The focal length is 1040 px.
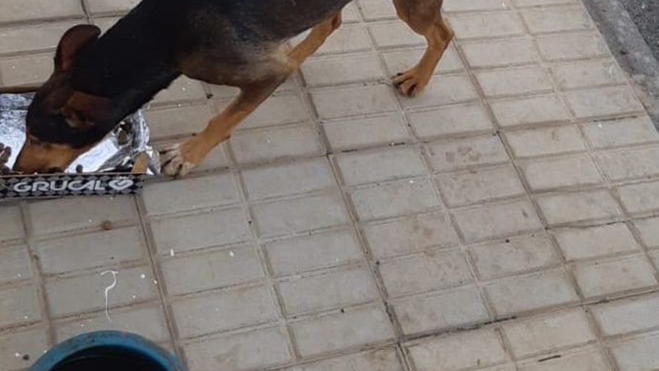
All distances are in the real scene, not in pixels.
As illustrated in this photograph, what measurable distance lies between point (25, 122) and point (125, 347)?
85 cm

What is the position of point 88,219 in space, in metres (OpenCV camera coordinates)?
(-0.75, 0.11, 3.26)

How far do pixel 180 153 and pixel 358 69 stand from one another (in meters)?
0.87

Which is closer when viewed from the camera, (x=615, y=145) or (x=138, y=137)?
(x=138, y=137)

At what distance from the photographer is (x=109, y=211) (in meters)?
3.30

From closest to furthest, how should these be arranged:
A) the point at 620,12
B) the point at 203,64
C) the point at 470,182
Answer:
the point at 203,64, the point at 470,182, the point at 620,12

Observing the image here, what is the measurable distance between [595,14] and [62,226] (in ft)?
8.09

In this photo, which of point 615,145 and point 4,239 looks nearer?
point 4,239

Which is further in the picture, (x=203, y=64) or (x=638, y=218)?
(x=638, y=218)

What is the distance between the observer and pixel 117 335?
8.99ft

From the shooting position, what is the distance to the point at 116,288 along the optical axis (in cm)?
314

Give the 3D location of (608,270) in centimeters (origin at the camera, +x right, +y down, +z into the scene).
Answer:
(96, 29, 362)

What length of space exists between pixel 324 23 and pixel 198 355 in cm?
129

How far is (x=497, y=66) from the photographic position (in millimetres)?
4097

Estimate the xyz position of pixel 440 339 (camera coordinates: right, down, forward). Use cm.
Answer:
(35, 49, 330)

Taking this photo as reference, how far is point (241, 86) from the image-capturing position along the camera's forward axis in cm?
327

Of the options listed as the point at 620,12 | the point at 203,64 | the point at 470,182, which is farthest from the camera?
the point at 620,12

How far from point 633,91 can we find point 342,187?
1.40 metres

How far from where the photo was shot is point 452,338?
10.9 ft

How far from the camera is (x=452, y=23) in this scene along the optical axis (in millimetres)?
4181

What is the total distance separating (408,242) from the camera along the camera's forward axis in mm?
3509

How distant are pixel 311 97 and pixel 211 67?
693mm

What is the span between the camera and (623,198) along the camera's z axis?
151 inches
